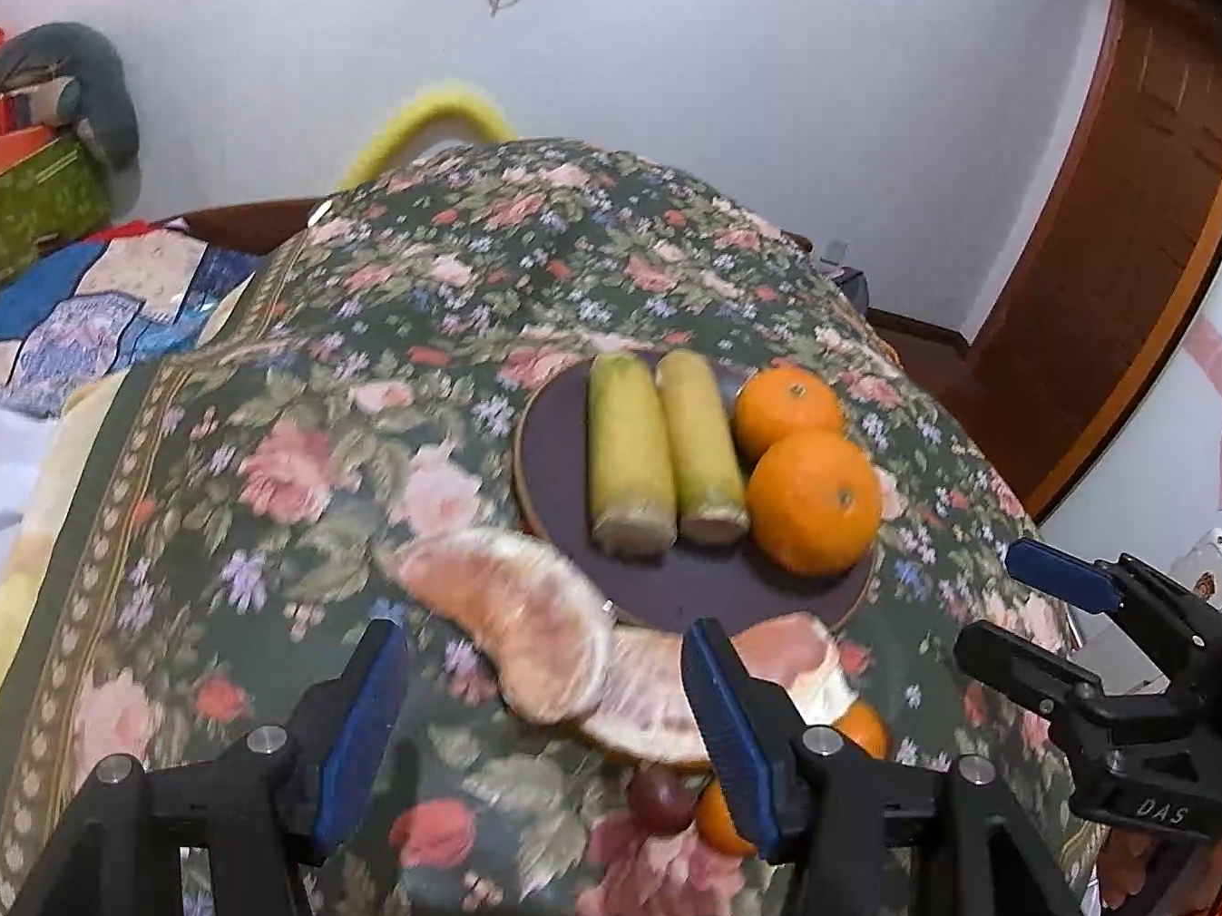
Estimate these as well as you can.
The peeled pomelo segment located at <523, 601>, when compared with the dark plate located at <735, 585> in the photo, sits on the left.
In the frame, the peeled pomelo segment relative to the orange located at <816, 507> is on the left.
